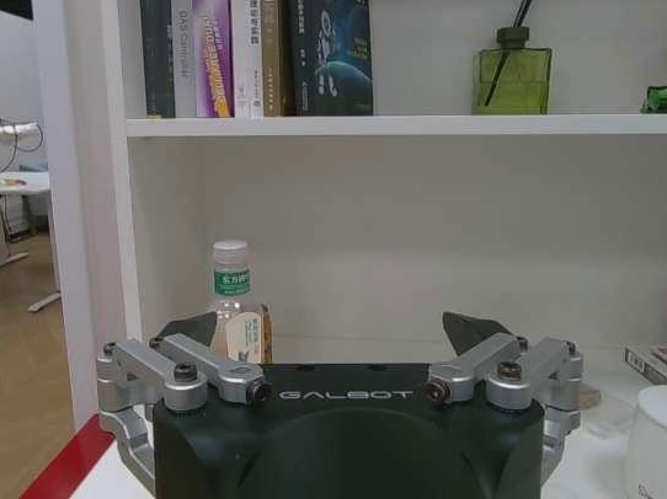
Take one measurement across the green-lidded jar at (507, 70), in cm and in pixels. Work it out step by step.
Physical span ≈ 9.1 cm
Opposite edges: (477, 69), (549, 73)
Apparent span = sqrt((549 - 477)^2 + (73 - 69)^2) = 72 px
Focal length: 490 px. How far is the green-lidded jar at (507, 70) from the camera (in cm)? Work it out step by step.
Depth = focal length * physical span / apparent span = 490 * 9.1 / 72 = 61.9 cm
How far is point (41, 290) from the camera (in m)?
3.32
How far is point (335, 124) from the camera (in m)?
0.48
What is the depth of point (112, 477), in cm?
46.9
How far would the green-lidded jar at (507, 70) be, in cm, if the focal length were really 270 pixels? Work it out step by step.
Depth = focal length * physical span / apparent span = 270 * 9.1 / 72 = 34.1 cm
